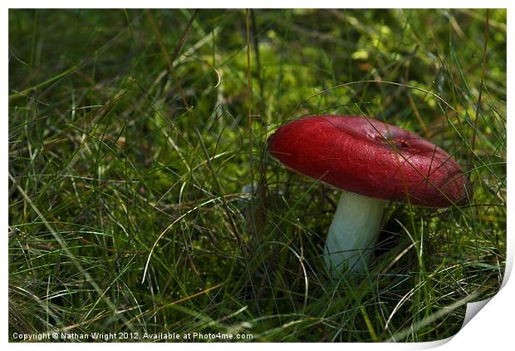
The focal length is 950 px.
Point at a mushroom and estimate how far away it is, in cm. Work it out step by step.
Pixel: (366, 177)
Edges: (270, 149), (464, 200)
Span in pixels = sqrt((464 - 270)^2 + (200 - 149)^2) = 201 px
Physical span ≈ 7.6 cm
Distance from the camera = focal length * physical span / span in pixels = 950 * 7.6 / 201 = 35.9 cm
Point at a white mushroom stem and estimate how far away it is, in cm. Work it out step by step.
Pixel: (353, 234)
Edges: (337, 278), (366, 196)
Span in pixels = sqrt((366 - 337)^2 + (278 - 196)^2) = 87 px
Physical span ≈ 3.5 cm
Distance from the camera = focal length * physical span / span in pixels = 950 * 3.5 / 87 = 38.2 cm
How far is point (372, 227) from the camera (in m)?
0.383
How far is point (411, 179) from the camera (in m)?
0.347
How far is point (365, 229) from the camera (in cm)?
38.3
